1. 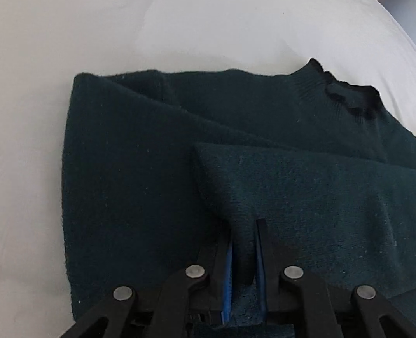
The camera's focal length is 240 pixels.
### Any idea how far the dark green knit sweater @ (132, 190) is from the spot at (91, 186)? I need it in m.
Approximately 0.020m.

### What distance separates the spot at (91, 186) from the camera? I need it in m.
Approximately 0.101m.

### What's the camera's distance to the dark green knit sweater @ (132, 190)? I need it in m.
Approximately 0.108m.

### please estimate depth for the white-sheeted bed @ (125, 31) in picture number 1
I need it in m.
Approximately 0.165m.

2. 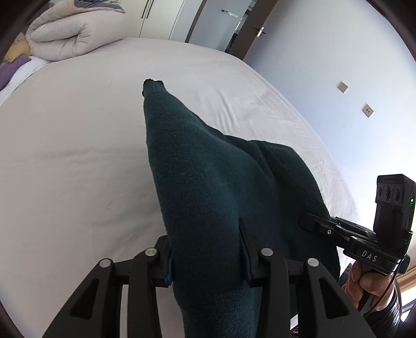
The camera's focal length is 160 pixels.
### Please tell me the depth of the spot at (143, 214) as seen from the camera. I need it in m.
Approximately 0.195m.

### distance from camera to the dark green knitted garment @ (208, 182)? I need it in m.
Approximately 0.095m.

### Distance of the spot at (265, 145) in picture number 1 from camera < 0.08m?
No.

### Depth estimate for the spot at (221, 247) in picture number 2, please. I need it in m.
Approximately 0.079m.

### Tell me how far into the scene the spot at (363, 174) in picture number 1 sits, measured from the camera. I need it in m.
Approximately 0.146m.

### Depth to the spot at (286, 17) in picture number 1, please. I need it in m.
Approximately 0.250m.

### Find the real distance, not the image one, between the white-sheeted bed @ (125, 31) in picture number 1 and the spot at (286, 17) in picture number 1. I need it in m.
Approximately 0.207m.

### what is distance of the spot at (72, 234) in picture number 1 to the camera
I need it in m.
Approximately 0.091m.

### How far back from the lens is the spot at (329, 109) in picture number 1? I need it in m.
Approximately 0.178m.

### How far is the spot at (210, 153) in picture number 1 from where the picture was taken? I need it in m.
Approximately 0.121m.

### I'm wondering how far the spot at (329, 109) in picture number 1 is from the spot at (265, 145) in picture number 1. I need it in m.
Approximately 0.085m.

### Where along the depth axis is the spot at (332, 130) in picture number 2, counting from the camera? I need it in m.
Approximately 0.982m.

